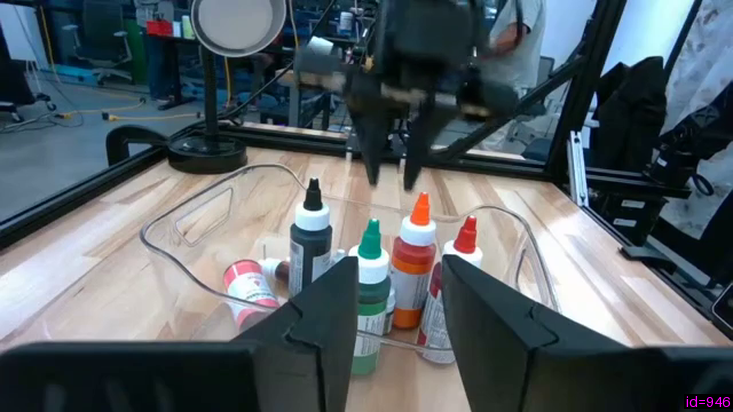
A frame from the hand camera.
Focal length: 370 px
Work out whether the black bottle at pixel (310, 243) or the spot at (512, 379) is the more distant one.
The black bottle at pixel (310, 243).
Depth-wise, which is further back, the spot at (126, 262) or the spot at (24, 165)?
The spot at (24, 165), it's more distant.
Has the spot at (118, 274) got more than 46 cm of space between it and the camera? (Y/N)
N
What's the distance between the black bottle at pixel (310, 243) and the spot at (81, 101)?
Roughly 486.9 cm.
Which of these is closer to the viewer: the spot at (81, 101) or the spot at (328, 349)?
That's the spot at (328, 349).
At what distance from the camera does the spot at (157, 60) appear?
The camera is 399.0 cm from the spot at (157, 60).
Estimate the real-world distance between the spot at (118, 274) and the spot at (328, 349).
My estimate is 37.2 cm.
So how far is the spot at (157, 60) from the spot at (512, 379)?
That's roughly 485.7 cm.
